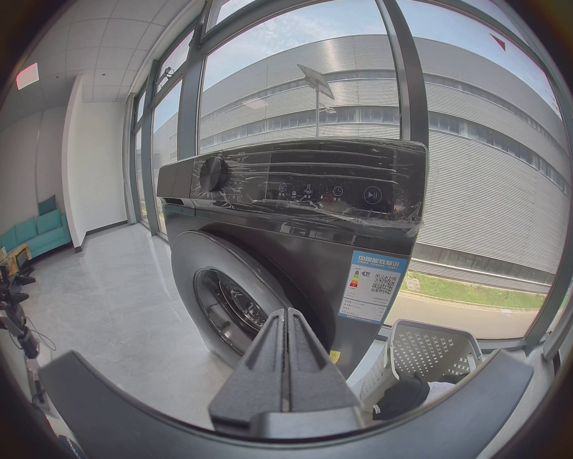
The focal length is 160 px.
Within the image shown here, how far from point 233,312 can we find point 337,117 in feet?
2.984

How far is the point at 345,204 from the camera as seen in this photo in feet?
0.518

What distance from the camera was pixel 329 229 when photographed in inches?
6.86

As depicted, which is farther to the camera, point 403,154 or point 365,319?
point 365,319

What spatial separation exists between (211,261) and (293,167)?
21.0 centimetres

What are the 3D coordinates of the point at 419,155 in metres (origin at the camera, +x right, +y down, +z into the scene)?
(0.137, -0.076, 0.119)

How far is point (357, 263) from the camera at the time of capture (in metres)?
0.174

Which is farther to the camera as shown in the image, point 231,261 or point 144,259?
point 144,259

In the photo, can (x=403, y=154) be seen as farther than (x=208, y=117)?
No

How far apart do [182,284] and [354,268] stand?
450 mm

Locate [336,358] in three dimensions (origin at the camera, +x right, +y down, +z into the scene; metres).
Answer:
(0.095, 0.244, 0.235)

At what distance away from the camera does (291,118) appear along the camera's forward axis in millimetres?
701

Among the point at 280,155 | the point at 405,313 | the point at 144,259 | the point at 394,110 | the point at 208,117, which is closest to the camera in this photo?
the point at 280,155

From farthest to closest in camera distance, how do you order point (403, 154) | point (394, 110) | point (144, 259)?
point (144, 259) → point (394, 110) → point (403, 154)

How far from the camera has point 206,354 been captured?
589 millimetres

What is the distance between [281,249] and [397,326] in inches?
22.20

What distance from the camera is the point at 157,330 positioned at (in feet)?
2.120

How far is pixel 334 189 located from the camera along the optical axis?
0.162m

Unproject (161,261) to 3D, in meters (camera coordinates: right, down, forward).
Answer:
(-1.329, 0.345, 1.366)

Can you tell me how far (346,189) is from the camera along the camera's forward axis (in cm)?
15.6

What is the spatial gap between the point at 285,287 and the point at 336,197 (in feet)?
0.451

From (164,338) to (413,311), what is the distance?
1351 millimetres

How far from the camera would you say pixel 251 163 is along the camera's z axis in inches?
8.05
